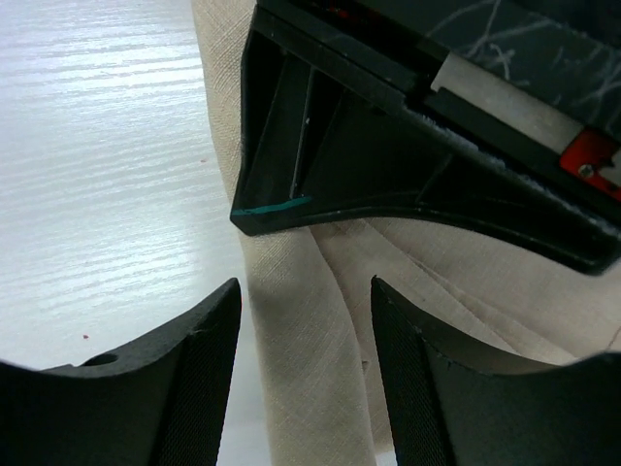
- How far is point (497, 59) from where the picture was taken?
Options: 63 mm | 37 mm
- 63 mm
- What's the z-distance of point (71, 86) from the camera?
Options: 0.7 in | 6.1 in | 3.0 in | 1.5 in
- 6.1 in
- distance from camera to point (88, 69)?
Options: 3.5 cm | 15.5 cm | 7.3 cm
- 15.5 cm
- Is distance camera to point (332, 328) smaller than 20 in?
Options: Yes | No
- Yes
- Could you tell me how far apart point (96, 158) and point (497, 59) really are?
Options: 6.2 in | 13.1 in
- 6.2 in
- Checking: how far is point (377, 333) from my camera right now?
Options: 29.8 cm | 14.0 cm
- 14.0 cm
